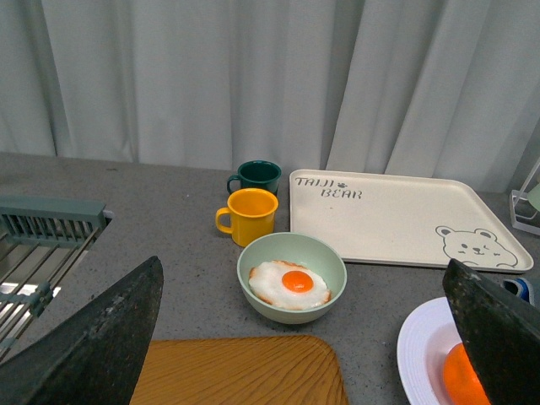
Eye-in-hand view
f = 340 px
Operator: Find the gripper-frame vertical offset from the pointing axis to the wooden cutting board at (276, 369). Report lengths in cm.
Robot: down 26
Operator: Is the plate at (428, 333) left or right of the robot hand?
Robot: right
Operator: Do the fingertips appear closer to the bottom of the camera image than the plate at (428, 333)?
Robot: No
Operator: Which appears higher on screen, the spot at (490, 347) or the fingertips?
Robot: The fingertips
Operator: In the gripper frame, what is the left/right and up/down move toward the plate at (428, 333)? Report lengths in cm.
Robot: right 17; down 25
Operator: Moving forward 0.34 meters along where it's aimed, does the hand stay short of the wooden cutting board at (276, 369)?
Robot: No
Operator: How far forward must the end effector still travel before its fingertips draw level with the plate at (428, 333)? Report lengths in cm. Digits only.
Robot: 18
